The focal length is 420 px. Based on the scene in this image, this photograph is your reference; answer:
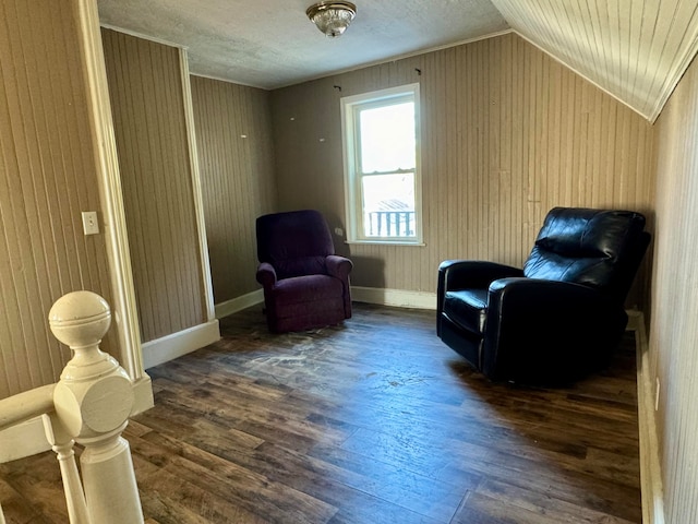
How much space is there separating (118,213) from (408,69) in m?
2.88

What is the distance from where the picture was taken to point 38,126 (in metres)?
2.04

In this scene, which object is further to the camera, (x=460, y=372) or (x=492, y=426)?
(x=460, y=372)

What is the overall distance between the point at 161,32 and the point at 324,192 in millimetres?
2153

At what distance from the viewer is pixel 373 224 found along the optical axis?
4.55 metres

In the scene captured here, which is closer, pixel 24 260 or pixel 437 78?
pixel 24 260

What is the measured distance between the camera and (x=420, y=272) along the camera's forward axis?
423cm

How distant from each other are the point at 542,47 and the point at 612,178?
112cm

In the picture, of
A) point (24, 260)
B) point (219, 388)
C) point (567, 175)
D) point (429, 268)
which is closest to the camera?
point (24, 260)

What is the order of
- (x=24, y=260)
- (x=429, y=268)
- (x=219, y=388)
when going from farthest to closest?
(x=429, y=268) > (x=219, y=388) > (x=24, y=260)

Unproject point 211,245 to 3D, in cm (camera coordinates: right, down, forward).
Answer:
(-138, -17, 425)

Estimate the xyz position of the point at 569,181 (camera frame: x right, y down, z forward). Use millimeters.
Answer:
(1761, -639, 3379)

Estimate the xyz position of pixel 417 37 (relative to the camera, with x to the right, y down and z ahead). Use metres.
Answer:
(0.55, -1.82, 3.44)

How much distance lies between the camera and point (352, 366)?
295cm

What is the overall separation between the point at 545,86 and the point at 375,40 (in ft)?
4.62

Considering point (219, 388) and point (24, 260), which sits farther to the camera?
point (219, 388)

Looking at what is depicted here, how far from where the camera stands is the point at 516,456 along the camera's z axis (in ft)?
6.16

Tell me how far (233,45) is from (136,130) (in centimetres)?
104

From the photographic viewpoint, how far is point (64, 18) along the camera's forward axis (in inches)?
82.4

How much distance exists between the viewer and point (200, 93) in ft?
13.5

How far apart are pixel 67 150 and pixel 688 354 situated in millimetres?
2653

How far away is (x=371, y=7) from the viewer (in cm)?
282

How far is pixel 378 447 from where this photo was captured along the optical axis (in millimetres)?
2010
